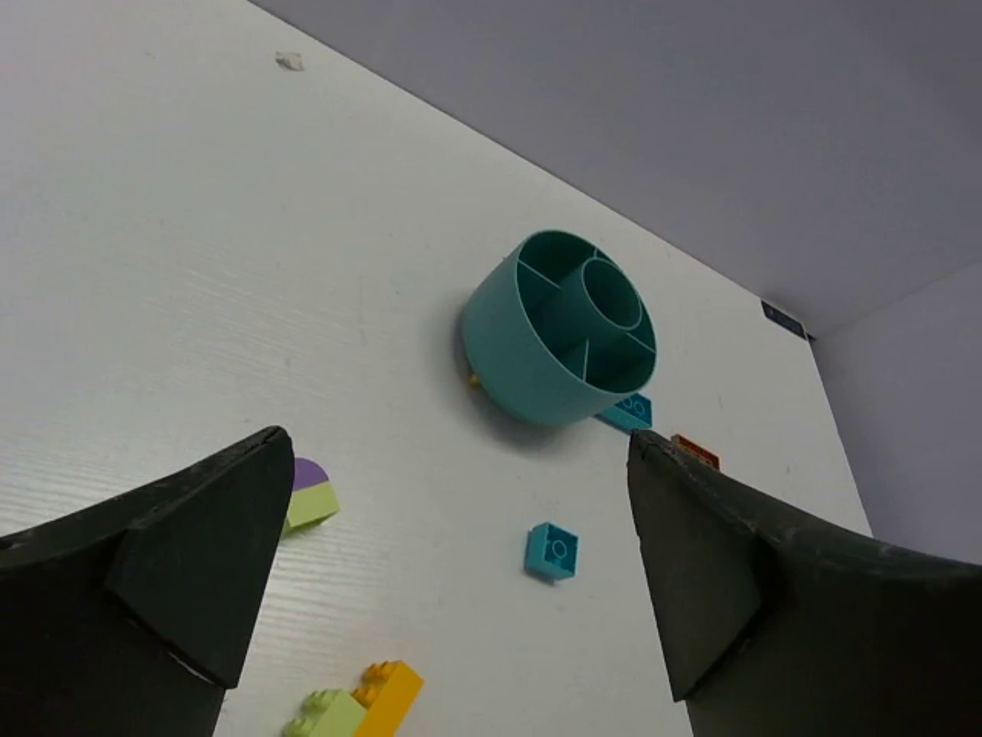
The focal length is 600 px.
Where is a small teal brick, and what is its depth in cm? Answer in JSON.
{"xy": [553, 551], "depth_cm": 44.3}
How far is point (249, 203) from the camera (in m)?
0.449
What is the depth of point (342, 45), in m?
0.588
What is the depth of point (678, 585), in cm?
11.0
